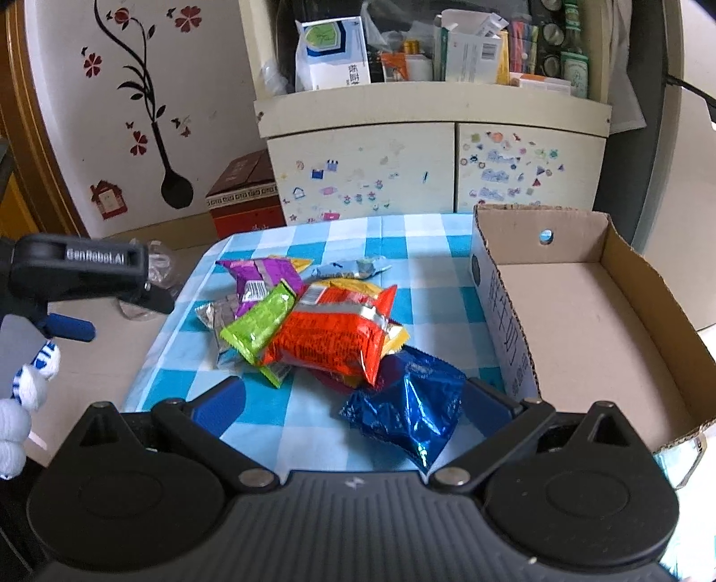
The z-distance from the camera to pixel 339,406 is 266 millimeters.
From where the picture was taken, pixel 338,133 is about 413 millimeters away.
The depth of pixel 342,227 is 483 millimeters.
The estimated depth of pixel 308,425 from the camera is 256 millimeters.
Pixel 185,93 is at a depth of 743 millimeters.
